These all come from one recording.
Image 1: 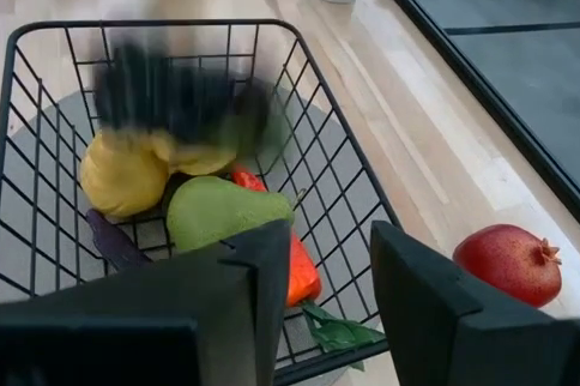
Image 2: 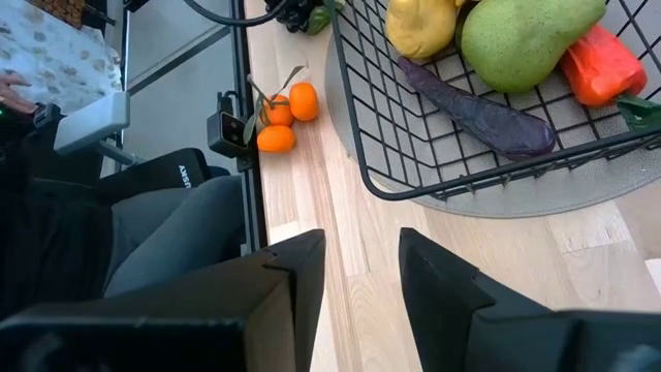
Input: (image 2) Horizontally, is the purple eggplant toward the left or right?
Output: right
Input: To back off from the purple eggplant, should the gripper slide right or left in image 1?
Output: right
